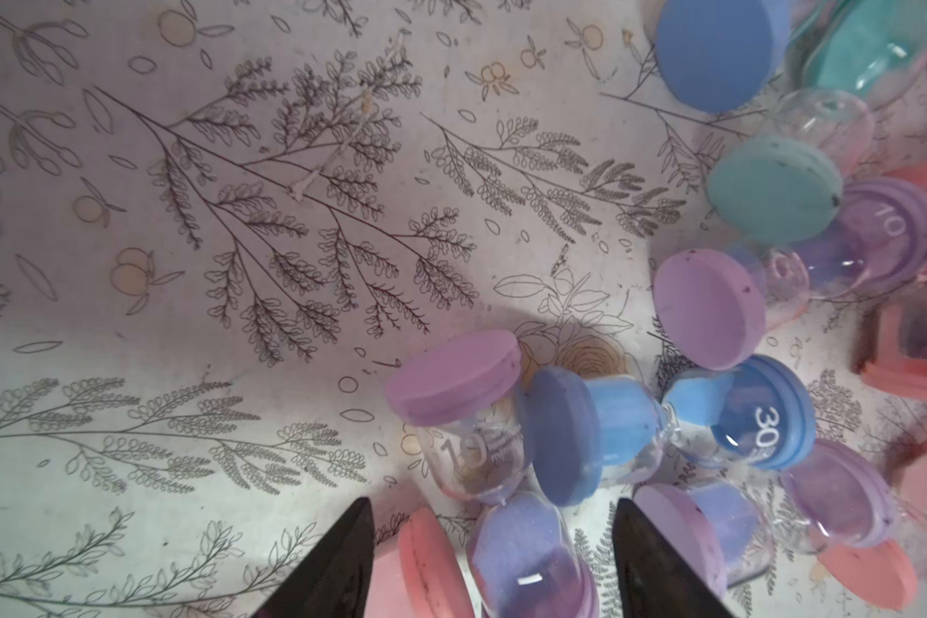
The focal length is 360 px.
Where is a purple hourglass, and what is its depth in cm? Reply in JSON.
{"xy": [524, 558], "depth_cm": 11.8}
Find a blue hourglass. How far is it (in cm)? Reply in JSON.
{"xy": [619, 412], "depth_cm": 11.9}
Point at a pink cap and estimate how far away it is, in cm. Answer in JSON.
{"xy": [426, 556], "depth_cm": 11.8}
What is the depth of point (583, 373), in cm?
15.0
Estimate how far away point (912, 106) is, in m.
0.182
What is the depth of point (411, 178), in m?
0.124
